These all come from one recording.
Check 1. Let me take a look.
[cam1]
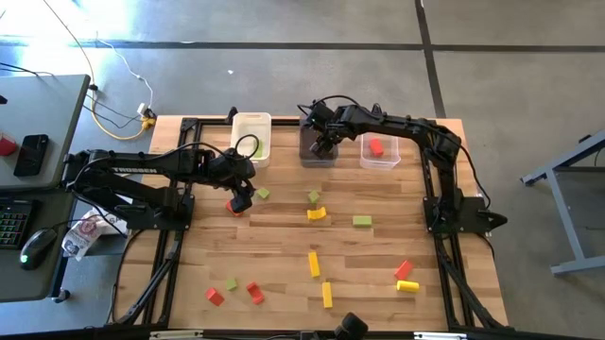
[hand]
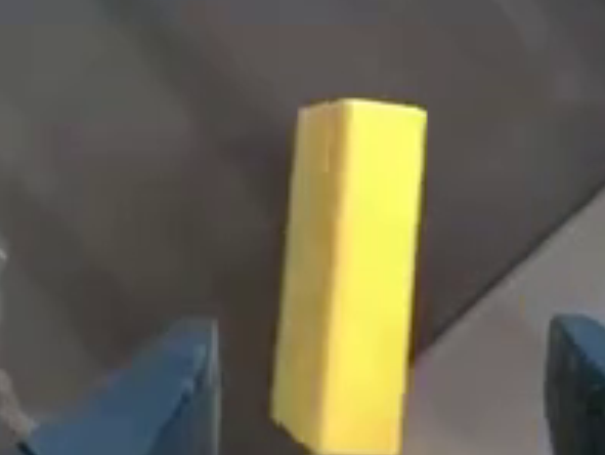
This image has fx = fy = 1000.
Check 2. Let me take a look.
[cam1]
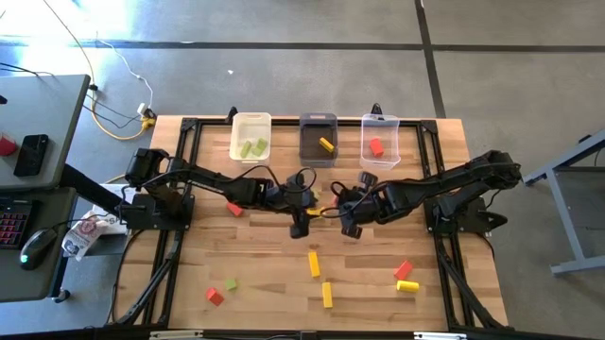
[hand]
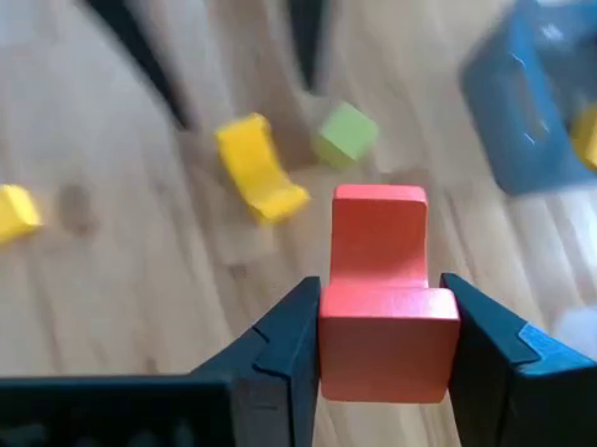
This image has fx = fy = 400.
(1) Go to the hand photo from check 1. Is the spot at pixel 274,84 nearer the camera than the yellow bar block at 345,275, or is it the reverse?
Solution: It looks like the yellow bar block at 345,275 is nearer.
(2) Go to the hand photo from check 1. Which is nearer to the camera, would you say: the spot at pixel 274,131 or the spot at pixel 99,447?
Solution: I'd say the spot at pixel 99,447.
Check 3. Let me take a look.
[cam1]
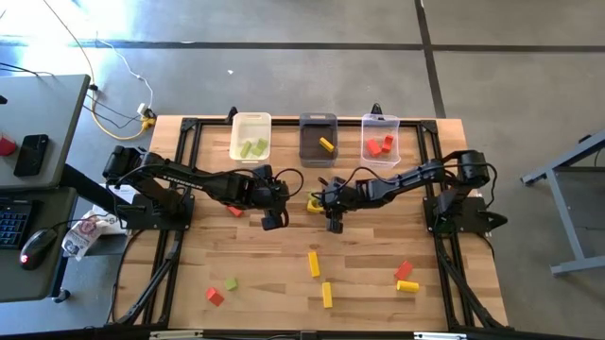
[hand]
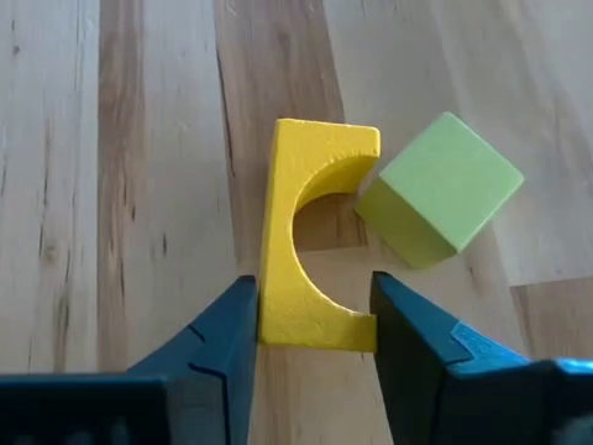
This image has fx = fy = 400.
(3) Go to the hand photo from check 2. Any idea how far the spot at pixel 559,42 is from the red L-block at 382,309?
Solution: Roughly 15.1 inches in a straight line.
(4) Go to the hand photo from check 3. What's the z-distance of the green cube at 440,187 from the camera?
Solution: Close to 4.4 inches.
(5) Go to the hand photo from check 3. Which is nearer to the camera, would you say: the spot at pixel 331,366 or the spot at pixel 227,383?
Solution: Should be the spot at pixel 227,383.
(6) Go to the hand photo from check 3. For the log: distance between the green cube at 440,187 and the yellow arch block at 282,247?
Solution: That's roughly 1.8 inches.
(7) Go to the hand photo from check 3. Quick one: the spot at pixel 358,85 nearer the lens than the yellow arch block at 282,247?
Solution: nope
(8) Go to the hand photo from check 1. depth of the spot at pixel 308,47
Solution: Somewhere near 8.0 inches.
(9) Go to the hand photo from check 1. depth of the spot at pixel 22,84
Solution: About 7.6 inches from the camera.
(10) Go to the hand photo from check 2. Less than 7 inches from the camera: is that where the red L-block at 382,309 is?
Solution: yep
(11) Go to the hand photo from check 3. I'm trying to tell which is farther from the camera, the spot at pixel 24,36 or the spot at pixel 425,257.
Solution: I think the spot at pixel 24,36.
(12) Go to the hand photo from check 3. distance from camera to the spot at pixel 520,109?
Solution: Depth: 6.2 inches.
